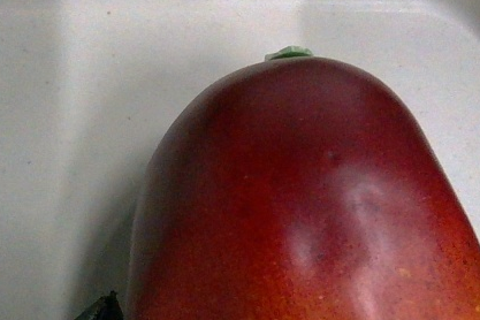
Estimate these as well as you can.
The dark red mango @ (324, 284) sits 3.7 centimeters from the gripper's fingertips.
From the viewpoint of this photo, the tray @ (2, 89) is 12.0 centimeters away.
In the plane perpendicular to the gripper's axis, the tool must move to align with the tray @ (2, 89) by 7.8 centimeters to the left and 3.5 centimeters up.
